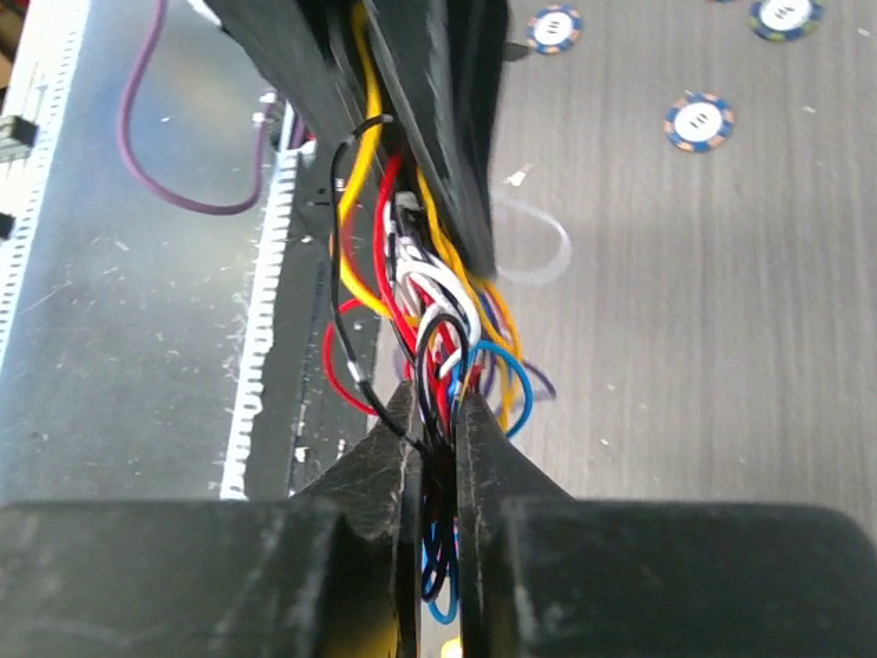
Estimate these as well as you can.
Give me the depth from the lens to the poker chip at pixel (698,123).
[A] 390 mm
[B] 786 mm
[A]
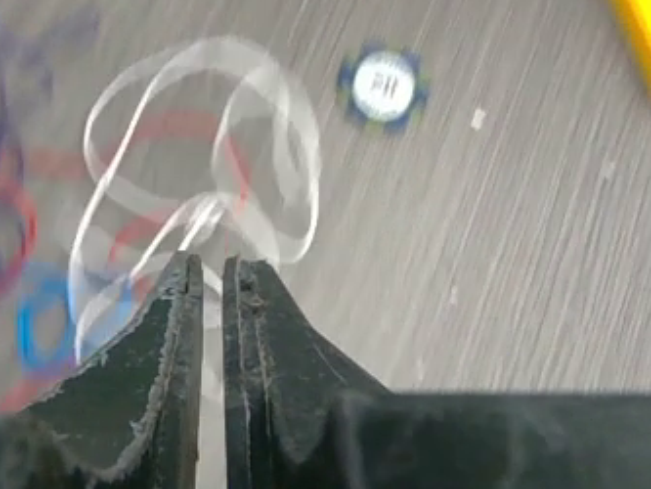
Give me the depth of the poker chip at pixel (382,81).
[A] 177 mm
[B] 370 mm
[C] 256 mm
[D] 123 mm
[B]
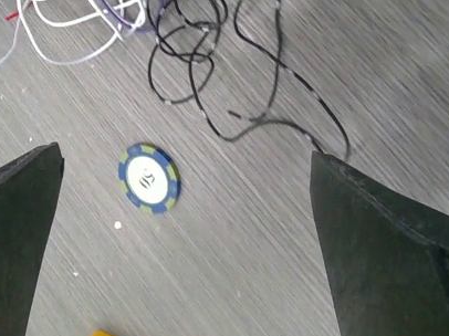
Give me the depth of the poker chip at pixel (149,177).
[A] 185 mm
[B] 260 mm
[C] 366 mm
[B]
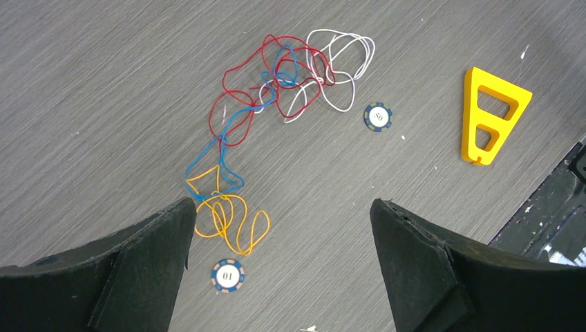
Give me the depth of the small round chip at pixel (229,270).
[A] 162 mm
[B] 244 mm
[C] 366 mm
[C]
